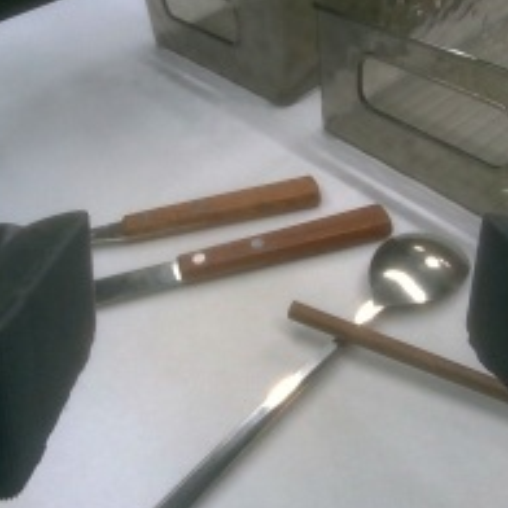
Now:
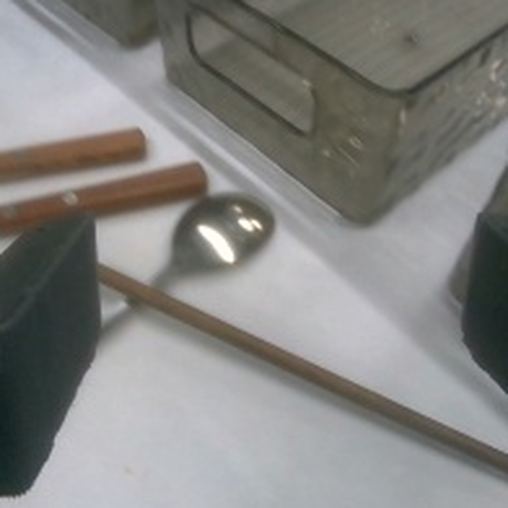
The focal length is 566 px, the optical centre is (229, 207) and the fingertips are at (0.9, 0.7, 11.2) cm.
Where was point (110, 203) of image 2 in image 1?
[297, 246]
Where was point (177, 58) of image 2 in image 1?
[339, 108]
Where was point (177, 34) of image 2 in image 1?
[343, 84]
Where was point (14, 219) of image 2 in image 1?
[204, 265]
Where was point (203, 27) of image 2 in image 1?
[371, 74]
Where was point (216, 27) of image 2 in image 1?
[389, 71]
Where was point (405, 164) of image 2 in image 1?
out of view
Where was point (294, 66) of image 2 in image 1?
[491, 98]
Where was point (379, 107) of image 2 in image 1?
out of view
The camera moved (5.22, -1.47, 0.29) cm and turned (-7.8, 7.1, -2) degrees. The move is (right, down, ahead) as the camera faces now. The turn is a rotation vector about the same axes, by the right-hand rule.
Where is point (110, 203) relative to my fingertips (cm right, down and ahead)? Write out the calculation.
Same point in image 1: (297, 246)
Lens distortion: small
Corrected for the turn = (297, 246) rotated by (7.8, -7.1, 2) degrees = (226, 170)
Shift in x = 226 - 110 = 116 px
Pixels from centre = 226 - 229 = -3 px
Depth = (focal length * move right - pixels from centre * move ahead) / shift = (566 * 5.22 - (-3) * 0.29) / 116 = (2954.52 - (-0.87)) / 116 = 2955.39 / 116 = 25.5 cm
Right of the camera = (x - centre x) * depth / focal length = (110 - 229) * 25.5 / 566 = -5.4 cm
Down from the camera = (y - centre y) * depth / focal length = (203 - 207) * 25.5 / 566 = -0.2 cm
Offset = (right, down, depth) - fingertips = (-5.4, -0.2, 25.5) - (0.9, 0.7, 11.2) = (-6.3, -0.9, 14.3) cm
If I closed now, would that point be between the fingertips? no
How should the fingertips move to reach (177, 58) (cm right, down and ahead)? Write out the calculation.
Same point in image 1: (339, 108)
Lens distortion: small
Corrected for the turn = (339, 108) rotated by (7.8, -7.1, 2) degrees = (275, 31)
Shift in x = 275 - 177 = 98 px
Pixels from centre = 275 - 229 = 46 px
Depth = (focal length * move right - pixels from centre * move ahead) / shift = (566 * 5.22 - 46 * 0.29) / 98 = (2954.52 - 13.34) / 98 = 2941.18 / 98 = 30.0 cm
Right of the camera = (x - centre x) * depth / focal length = (177 - 229) * 30.0 / 566 = -2.8 cm
Down from the camera = (y - centre y) * depth / focal length = (58 - 207) * 30.0 / 566 = -7.9 cm
Offset = (right, down, depth) - fingertips = (-2.8, -7.9, 30.0) - (0.9, 0.7, 11.2) = (-3.7, -8.6, 18.8) cm
If I closed now, would that point be between the fingertips? no
